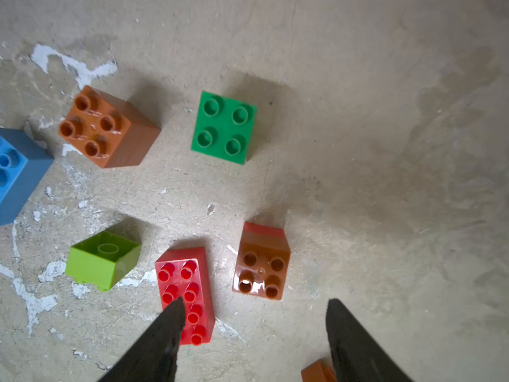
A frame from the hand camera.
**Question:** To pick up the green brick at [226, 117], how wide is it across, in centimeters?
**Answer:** 3.2 cm, roughly.

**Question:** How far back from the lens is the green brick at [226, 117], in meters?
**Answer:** It's 0.120 m away.

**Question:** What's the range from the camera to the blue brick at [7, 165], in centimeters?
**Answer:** Roughly 14.4 cm.

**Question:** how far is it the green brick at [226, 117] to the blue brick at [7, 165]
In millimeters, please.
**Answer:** Roughly 153 mm in a straight line.

